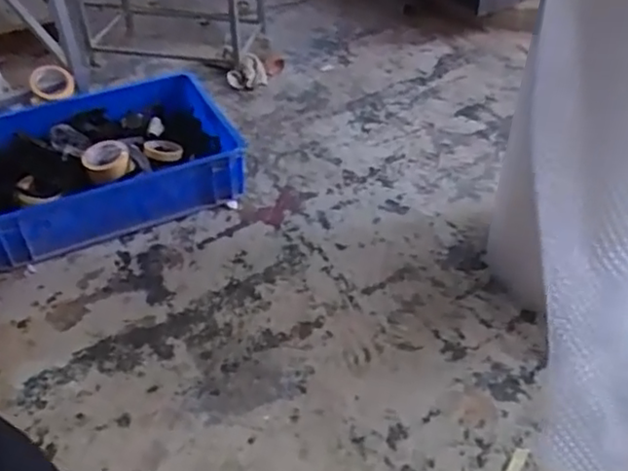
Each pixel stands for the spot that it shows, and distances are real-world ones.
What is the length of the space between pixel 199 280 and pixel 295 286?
0.704 feet

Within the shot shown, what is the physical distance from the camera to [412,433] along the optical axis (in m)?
1.115

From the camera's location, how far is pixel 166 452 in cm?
112.0

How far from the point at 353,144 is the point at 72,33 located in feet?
3.190

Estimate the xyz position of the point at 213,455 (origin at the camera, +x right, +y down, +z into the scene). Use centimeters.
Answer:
(-16.9, 37.2, 110.1)

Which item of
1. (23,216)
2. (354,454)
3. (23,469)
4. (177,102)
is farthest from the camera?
(177,102)

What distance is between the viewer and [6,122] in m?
1.716

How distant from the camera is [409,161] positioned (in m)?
1.727

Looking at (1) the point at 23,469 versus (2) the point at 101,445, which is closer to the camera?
(1) the point at 23,469

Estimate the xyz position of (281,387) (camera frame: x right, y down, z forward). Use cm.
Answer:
(-5.9, 27.9, 119.4)

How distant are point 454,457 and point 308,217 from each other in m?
0.684

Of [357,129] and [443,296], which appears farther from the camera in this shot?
[357,129]

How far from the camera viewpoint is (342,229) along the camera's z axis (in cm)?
153.2

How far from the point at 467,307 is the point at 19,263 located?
3.176ft

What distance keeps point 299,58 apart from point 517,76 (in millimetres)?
725

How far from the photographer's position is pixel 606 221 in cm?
87.7

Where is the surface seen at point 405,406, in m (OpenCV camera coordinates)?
(0.162, 0.303, 1.157)

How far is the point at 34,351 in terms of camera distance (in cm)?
129.6

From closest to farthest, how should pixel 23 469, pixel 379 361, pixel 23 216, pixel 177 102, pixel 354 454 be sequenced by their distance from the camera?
pixel 23 469 < pixel 354 454 < pixel 379 361 < pixel 23 216 < pixel 177 102

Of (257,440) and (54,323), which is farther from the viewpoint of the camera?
(54,323)

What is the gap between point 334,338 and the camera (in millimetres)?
1286

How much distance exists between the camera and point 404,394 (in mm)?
1177

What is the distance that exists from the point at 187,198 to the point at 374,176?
18.85 inches
